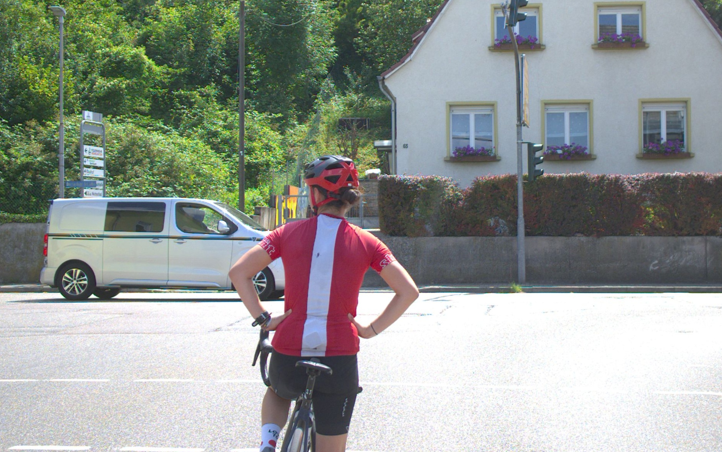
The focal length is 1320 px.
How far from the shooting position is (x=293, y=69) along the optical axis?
182ft

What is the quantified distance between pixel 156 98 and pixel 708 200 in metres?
22.1

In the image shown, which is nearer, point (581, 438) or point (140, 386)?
point (581, 438)

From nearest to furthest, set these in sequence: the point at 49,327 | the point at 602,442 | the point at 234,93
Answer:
the point at 602,442, the point at 49,327, the point at 234,93

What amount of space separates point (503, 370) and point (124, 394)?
3.59m

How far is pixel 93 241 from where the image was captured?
78.2 ft

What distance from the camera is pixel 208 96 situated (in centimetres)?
5011

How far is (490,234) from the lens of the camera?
30.5 m

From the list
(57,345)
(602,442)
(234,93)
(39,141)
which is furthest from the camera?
(234,93)

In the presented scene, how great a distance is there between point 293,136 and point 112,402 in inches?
1619

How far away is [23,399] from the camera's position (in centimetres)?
1064

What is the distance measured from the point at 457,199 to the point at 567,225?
2.57 m

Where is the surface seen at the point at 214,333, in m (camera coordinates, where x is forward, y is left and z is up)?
(16.16, 1.79, -1.31)

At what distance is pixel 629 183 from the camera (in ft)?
98.3

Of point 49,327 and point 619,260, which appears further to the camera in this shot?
point 619,260

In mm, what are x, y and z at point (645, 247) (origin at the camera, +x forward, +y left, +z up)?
(29952, -6466, -493)

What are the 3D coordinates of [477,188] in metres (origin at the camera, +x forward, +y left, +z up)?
(35.67, -3.16, 1.01)

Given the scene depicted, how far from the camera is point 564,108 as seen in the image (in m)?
35.6

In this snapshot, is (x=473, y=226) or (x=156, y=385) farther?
(x=473, y=226)

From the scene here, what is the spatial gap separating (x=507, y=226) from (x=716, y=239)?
4680 millimetres

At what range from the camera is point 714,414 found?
32.3 ft

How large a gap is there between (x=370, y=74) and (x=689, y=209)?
3702 centimetres

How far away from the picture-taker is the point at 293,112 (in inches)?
2150
